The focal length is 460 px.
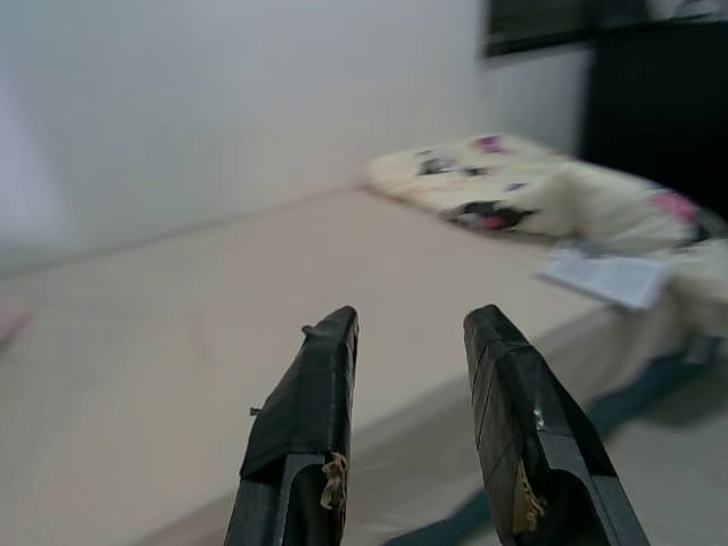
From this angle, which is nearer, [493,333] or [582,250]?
[493,333]

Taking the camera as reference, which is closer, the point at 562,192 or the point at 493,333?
the point at 493,333

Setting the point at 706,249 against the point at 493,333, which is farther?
the point at 706,249

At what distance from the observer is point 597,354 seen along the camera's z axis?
0.856m

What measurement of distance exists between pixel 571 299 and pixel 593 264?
11.4 centimetres

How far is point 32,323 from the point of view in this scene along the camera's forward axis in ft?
3.013

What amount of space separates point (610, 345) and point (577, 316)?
0.112 meters

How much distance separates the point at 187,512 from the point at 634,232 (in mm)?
882

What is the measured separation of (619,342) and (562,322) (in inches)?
6.41

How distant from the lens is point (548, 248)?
99.7 centimetres

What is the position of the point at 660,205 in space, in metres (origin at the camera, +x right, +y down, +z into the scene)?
(0.563, -0.117, 0.876)

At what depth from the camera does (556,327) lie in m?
0.798

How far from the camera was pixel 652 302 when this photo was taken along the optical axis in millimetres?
852

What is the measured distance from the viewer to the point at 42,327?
2.983ft

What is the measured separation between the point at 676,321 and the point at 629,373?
0.476ft

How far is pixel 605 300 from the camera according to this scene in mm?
839

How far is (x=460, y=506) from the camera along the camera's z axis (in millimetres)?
791

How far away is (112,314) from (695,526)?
1193mm

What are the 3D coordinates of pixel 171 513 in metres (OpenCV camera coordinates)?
(-0.234, 0.300, 0.562)

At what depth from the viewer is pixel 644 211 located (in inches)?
34.46

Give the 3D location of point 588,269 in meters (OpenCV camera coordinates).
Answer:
(0.438, 0.004, 0.901)
